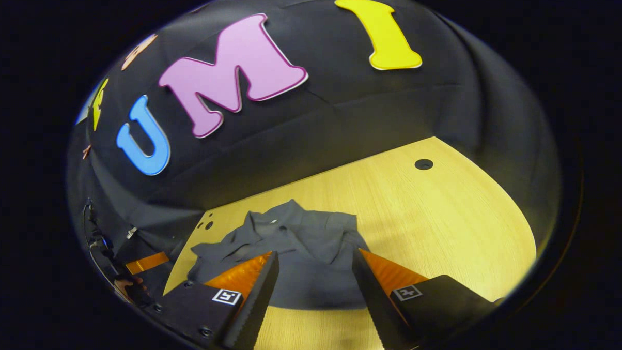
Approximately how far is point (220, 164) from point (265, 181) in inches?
6.77

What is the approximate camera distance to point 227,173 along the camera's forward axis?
520 mm

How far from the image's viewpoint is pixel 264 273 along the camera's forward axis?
10.0 centimetres

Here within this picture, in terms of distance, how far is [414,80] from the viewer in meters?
0.322

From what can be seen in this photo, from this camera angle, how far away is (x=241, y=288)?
2.96 inches

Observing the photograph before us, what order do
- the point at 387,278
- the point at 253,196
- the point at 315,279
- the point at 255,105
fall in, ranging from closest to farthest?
the point at 387,278 → the point at 315,279 → the point at 255,105 → the point at 253,196

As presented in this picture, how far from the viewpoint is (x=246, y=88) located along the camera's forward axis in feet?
1.100

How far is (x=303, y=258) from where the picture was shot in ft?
0.959

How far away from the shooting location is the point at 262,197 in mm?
589

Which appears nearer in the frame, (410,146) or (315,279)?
(315,279)

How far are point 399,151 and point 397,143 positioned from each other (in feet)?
0.101

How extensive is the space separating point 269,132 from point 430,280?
1.519ft

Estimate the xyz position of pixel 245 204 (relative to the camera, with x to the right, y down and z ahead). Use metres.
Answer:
(-0.254, 0.128, 0.598)

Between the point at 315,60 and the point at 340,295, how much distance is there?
54.0 centimetres

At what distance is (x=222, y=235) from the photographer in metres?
0.486

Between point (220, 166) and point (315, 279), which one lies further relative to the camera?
point (220, 166)

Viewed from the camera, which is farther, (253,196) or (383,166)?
(253,196)

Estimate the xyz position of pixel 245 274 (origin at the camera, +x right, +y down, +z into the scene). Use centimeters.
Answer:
(-4.9, 8.3, 9.5)

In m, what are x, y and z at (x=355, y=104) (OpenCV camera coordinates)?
(0.115, -0.209, 0.386)

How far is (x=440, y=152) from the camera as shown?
0.388m

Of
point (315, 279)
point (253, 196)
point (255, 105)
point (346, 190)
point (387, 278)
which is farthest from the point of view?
point (253, 196)

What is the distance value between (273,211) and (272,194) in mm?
105

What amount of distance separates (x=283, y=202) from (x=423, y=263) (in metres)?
0.425
